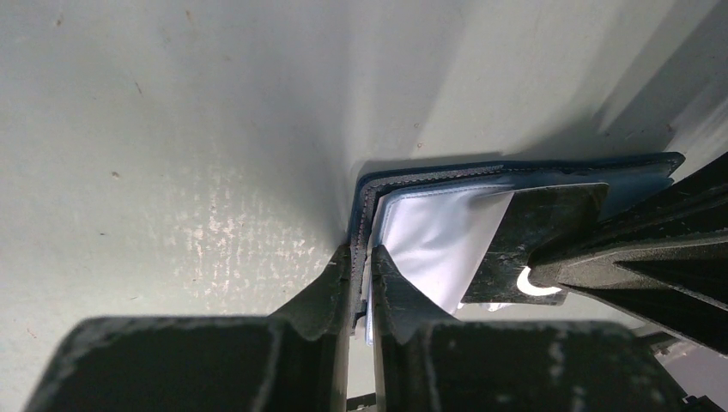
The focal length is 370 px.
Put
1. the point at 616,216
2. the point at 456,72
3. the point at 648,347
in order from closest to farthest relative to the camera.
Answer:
the point at 456,72
the point at 616,216
the point at 648,347

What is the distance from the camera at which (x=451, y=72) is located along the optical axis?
108mm

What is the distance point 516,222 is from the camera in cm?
15.9

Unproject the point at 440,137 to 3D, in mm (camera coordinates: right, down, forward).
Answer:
(25, -23, 124)

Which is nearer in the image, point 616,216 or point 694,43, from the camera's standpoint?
point 694,43

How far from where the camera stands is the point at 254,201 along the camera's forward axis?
4.64 inches

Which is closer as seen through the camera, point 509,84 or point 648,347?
point 509,84

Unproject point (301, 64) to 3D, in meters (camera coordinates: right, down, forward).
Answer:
(-0.016, -0.036, 0.093)

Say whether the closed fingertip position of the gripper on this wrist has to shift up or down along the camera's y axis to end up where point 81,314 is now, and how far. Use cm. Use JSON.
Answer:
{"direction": "down", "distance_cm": 1.9}

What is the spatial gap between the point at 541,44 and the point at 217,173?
104 mm

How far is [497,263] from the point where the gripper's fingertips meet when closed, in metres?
0.070

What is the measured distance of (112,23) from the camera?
7.5cm

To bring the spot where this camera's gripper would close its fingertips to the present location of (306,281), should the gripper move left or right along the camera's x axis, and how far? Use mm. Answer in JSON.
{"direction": "left", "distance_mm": 24}

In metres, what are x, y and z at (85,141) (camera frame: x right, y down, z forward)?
(-0.068, -0.016, 0.089)

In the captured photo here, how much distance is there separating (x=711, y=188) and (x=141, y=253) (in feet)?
0.658

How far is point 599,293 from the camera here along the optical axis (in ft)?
0.547

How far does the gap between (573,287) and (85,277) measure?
19.5 cm

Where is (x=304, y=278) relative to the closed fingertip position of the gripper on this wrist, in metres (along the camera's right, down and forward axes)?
(-0.025, 0.011, 0.006)

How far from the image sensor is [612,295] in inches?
6.48

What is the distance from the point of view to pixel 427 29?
0.316ft

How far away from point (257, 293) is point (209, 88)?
3.53 inches

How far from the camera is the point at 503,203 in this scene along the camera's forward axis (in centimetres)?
14.9

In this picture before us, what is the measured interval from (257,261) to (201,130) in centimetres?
5.8

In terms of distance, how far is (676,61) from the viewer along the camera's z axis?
0.134m

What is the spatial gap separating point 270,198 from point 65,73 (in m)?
0.059

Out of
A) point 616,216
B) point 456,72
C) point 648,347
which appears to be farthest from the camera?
point 648,347

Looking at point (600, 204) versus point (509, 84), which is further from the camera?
point (600, 204)
